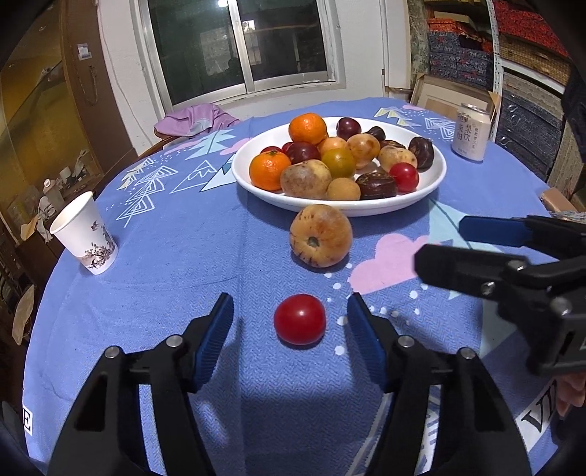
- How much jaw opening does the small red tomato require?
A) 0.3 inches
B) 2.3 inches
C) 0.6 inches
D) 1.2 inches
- D
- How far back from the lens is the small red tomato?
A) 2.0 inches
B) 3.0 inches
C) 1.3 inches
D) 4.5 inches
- D
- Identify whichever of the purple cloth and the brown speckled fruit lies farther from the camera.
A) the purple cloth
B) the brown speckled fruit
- A
